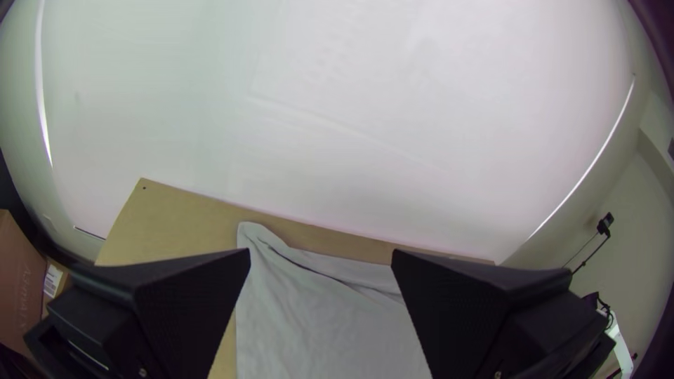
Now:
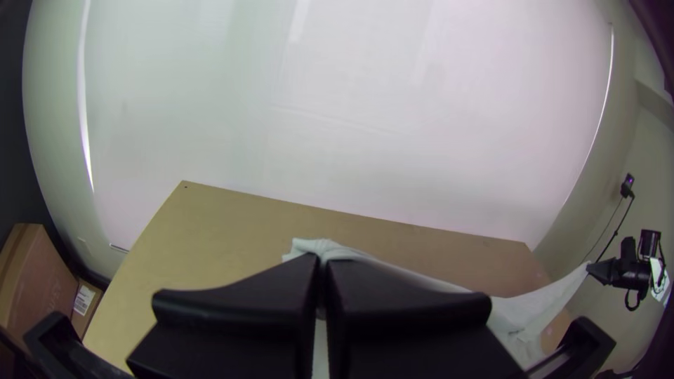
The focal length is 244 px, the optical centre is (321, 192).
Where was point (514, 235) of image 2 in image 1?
[483, 251]
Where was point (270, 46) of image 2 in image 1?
[249, 34]
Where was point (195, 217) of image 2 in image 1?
[155, 230]
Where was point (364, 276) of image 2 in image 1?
on the gripper
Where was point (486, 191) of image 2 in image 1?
[466, 214]
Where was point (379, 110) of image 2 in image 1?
[372, 127]
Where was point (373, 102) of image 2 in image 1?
[366, 117]
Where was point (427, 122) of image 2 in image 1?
[423, 145]
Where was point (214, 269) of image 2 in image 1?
hidden
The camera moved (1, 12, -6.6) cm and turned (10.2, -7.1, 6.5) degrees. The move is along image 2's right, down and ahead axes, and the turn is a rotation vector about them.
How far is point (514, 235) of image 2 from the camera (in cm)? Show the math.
Match in image 1: (483, 251)
Lens distortion: too large to triangulate
Depth by eye ≈ 74.2 cm
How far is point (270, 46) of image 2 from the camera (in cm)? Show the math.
Match in image 1: (249, 34)
Lens distortion: too large to triangulate
Depth by eye ≈ 40.7 cm
